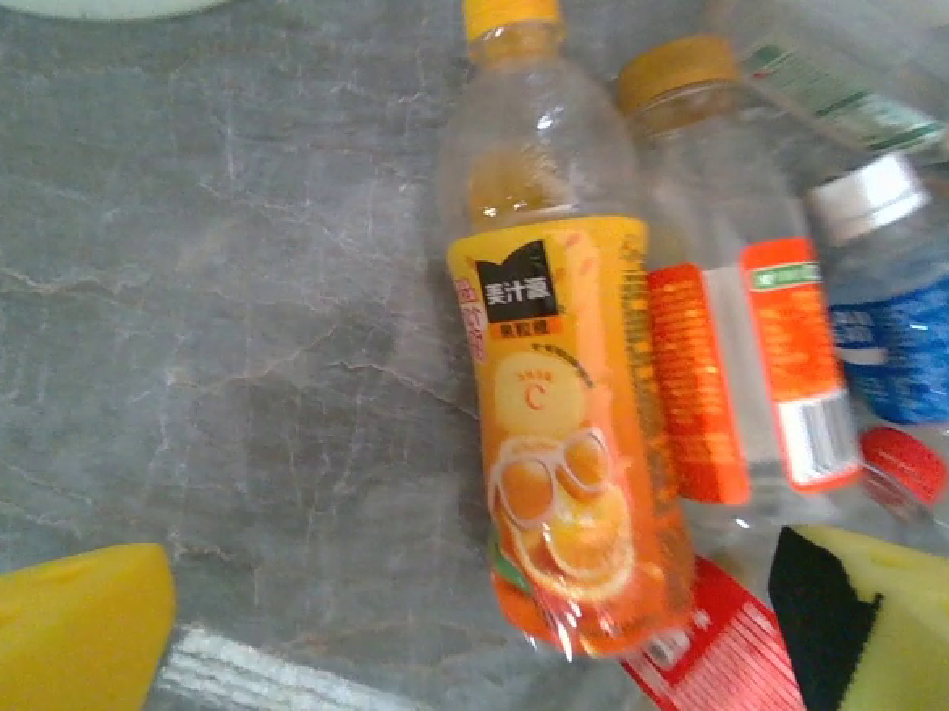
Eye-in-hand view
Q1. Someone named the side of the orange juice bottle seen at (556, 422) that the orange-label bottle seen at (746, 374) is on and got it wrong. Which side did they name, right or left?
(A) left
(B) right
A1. (A) left

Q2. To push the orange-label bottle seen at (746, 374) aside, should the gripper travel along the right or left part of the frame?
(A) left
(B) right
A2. (B) right

